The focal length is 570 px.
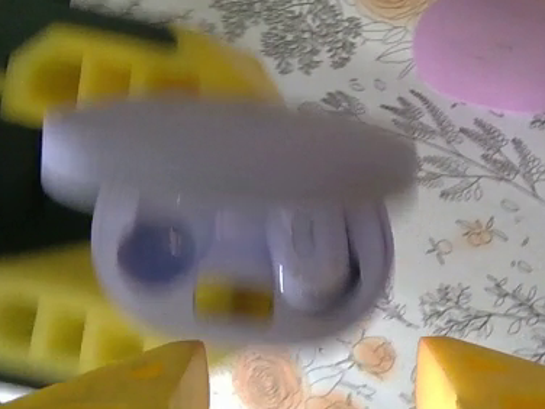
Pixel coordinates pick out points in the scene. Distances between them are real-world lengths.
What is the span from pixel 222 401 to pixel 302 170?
23.7cm

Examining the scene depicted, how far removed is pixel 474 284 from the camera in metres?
0.222

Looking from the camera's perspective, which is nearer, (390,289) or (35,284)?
(35,284)

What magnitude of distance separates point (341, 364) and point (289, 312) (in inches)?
6.19

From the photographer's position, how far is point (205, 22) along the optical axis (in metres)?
0.271

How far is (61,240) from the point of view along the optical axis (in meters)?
0.144

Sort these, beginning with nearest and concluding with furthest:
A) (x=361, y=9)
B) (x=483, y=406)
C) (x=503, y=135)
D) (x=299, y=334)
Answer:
(x=483, y=406)
(x=299, y=334)
(x=503, y=135)
(x=361, y=9)

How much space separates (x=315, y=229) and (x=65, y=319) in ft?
0.191

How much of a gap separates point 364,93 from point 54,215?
13.7cm

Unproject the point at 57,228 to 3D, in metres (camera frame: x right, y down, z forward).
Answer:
(-0.054, 0.006, 0.147)

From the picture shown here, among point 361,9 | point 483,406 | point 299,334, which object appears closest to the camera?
point 483,406

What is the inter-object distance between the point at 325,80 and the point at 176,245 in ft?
0.480

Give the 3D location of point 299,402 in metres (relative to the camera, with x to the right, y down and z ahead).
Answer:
(0.013, 0.090, 0.269)

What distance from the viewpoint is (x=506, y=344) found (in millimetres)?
219

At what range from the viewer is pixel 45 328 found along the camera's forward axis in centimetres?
12.3

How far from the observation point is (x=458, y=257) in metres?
0.224

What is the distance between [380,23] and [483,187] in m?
0.079

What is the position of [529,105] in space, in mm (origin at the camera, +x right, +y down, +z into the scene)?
(86, -33, 181)

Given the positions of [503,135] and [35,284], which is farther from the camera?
[503,135]

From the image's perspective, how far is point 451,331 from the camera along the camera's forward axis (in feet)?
0.752

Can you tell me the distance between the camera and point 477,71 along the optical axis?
18.6 cm

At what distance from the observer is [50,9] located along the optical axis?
0.112 metres

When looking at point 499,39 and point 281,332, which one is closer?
point 281,332
